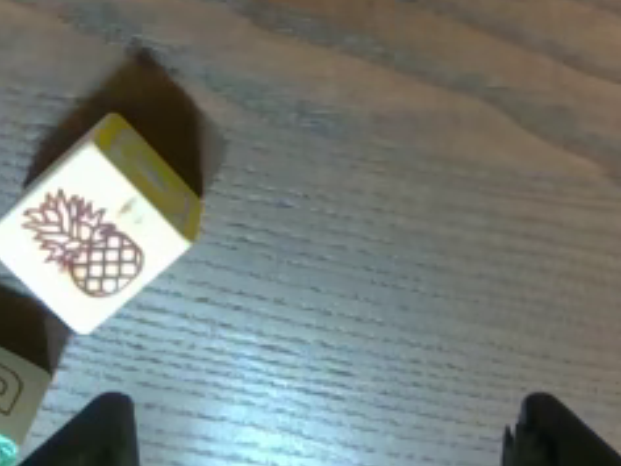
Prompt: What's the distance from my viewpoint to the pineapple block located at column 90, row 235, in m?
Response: Approx. 0.167 m.

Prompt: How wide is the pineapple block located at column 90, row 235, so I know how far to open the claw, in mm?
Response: Approx. 38 mm.

